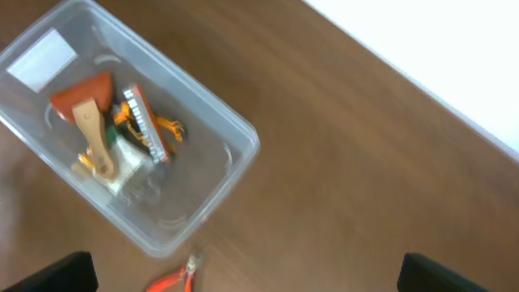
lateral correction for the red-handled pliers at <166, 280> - left
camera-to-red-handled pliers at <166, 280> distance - 42.9 cm
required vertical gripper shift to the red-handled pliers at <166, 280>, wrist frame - down 26.7 cm
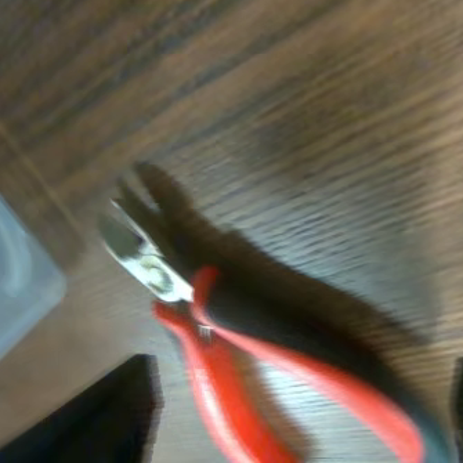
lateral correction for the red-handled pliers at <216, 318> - left
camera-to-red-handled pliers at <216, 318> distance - 11.1 cm
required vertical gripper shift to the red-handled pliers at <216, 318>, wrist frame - up 0.1 cm
